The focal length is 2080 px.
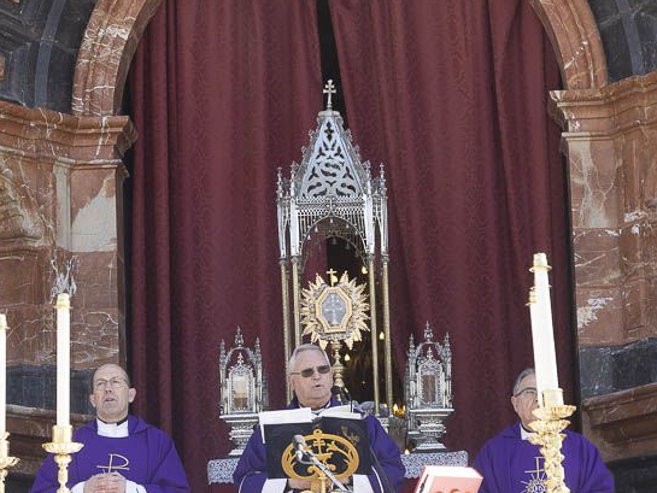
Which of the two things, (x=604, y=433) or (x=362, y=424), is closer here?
(x=362, y=424)

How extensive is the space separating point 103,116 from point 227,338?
4.78ft

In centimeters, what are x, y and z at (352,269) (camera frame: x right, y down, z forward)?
(14, 13, 1208)

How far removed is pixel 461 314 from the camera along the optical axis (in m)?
11.9

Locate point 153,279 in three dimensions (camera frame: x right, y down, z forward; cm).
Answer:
(-102, 19, 1218)

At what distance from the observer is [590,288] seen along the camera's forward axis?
37.8ft

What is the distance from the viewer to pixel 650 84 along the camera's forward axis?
11.4 meters

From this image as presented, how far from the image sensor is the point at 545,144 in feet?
39.9

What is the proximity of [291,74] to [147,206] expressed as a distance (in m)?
1.18

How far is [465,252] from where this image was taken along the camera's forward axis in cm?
1209

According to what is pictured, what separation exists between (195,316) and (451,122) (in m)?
1.89

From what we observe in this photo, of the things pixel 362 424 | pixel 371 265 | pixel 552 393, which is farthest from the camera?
pixel 371 265

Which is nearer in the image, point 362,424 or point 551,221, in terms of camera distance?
point 362,424

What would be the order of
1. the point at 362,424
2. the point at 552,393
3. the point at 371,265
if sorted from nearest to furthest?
1. the point at 552,393
2. the point at 362,424
3. the point at 371,265

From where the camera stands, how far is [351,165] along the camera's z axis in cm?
1122

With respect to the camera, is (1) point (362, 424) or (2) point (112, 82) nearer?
(1) point (362, 424)

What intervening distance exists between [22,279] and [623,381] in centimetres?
340

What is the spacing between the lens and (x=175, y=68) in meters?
12.5

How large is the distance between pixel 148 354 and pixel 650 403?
301cm

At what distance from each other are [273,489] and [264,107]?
16.0ft

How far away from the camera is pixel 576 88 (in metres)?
11.7

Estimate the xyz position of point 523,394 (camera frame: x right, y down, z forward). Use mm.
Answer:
(835, 634, 8877)

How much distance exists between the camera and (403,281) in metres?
12.0
